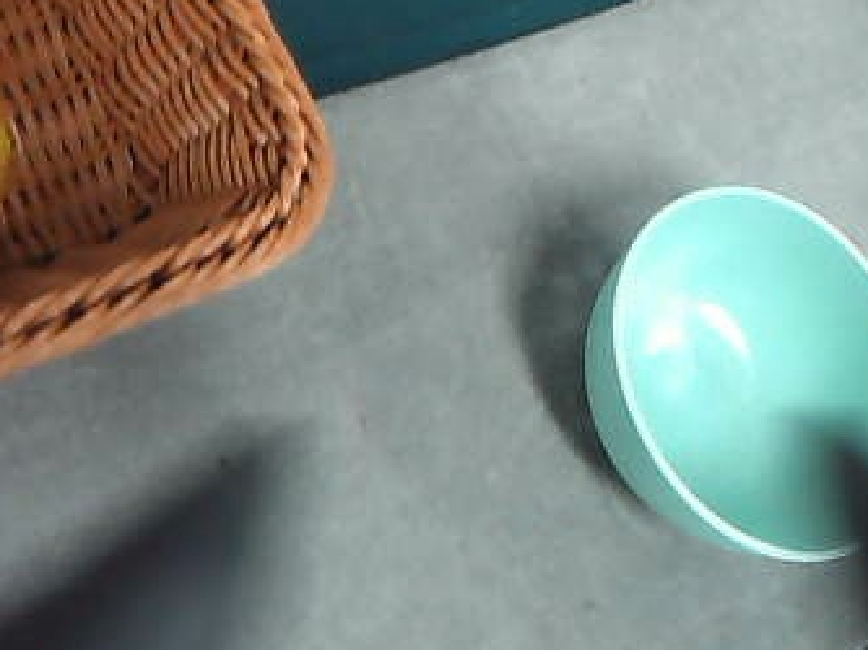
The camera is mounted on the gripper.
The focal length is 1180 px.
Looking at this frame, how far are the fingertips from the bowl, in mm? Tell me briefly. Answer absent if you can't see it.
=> Distance from the fingertips to the bowl: 316 millimeters.
